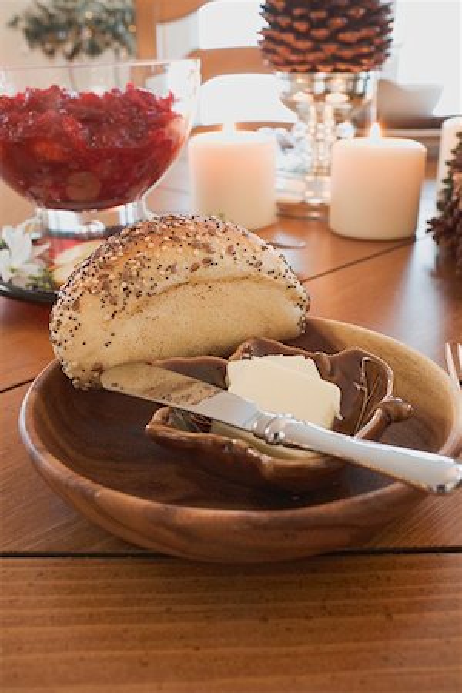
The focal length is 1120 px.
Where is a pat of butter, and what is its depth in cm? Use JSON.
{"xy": [282, 395], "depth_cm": 44.5}
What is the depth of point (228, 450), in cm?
40.9
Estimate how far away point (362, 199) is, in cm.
78.6
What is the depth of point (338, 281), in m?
0.698
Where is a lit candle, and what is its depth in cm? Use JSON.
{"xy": [376, 187], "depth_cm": 78.8}
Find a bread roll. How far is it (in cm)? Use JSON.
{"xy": [171, 296], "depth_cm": 50.2}
